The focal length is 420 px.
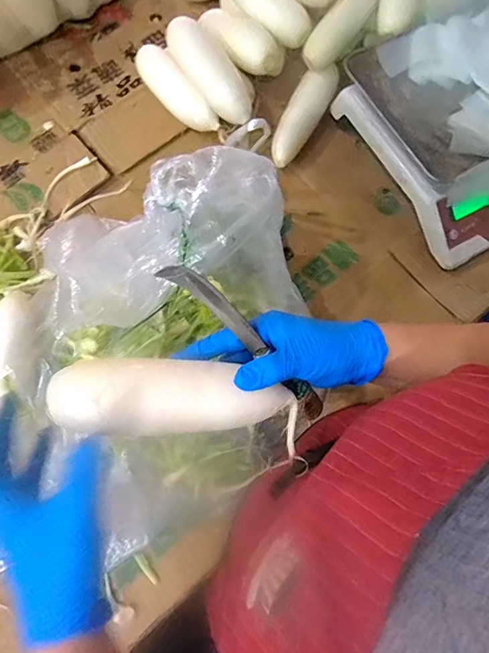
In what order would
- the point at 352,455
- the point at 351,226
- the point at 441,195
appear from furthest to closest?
1. the point at 351,226
2. the point at 441,195
3. the point at 352,455

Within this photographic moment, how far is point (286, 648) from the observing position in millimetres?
211

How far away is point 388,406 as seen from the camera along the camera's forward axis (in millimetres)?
310

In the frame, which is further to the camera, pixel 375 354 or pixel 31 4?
pixel 31 4

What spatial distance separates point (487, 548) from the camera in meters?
0.20

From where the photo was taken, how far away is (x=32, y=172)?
0.64 m

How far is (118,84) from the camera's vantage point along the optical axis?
0.69m

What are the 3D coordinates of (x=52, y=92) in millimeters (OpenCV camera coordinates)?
(-315, -383, 692)

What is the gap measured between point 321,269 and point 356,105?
242 mm

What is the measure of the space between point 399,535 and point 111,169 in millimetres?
629

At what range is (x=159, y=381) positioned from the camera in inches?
12.19

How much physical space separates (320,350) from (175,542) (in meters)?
0.32

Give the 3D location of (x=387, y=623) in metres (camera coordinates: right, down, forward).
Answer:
(0.067, 0.140, 0.199)

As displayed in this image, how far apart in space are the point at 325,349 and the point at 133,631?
392mm

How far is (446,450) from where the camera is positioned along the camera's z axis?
25.9 centimetres

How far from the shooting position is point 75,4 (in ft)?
2.26

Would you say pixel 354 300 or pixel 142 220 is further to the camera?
pixel 354 300

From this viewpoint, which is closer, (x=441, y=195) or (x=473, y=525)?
(x=473, y=525)

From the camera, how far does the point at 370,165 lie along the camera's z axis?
2.154 ft

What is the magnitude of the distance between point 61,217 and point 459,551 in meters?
0.62

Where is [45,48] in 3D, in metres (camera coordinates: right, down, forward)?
(-0.345, -0.480, 0.730)

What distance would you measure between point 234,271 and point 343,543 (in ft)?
1.02

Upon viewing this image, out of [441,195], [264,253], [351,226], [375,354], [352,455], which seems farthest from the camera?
[351,226]
